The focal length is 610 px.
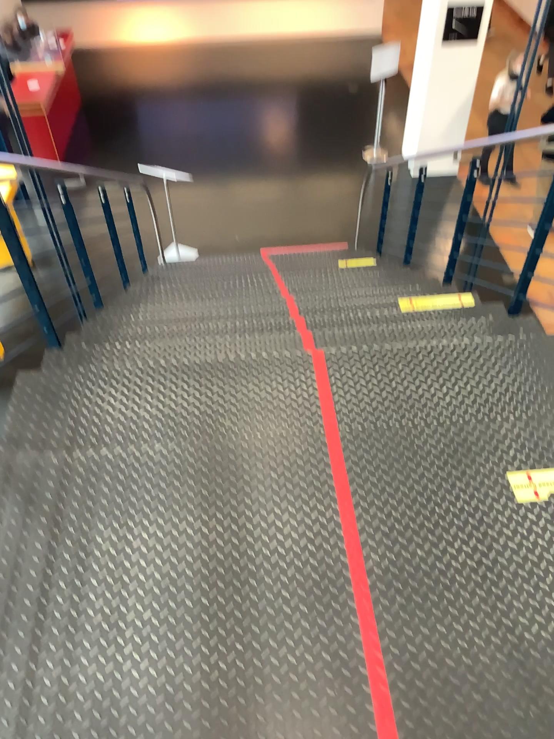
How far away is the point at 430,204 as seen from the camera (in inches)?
179

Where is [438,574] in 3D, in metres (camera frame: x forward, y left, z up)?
(1.74, -0.46, -0.60)

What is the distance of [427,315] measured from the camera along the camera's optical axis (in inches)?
113

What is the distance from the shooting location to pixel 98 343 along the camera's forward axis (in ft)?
8.99

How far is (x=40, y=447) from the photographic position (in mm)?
2078

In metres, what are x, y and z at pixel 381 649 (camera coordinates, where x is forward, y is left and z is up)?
(1.61, -0.28, -0.75)

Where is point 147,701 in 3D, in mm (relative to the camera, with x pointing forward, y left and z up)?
(1537, 322, -851)

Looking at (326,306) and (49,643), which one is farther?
(326,306)

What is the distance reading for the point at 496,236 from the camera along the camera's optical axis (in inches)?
124

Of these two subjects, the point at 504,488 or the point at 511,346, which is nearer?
the point at 504,488

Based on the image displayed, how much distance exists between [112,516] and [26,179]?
149 cm

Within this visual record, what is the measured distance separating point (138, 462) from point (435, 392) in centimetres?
107

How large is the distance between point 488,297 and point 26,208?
7.87 ft

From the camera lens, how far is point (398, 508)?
6.20 feet

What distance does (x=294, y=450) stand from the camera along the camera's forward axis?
6.70 feet

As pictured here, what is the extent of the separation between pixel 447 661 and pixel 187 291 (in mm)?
2928

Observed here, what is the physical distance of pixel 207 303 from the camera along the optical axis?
3.62m

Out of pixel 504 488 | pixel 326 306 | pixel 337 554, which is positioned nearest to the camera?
pixel 337 554

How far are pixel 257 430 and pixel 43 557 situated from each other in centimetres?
77

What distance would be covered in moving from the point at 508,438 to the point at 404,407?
1.17 ft

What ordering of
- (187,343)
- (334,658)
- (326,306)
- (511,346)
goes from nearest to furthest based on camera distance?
(334,658), (511,346), (187,343), (326,306)

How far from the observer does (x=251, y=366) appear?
2.38 metres
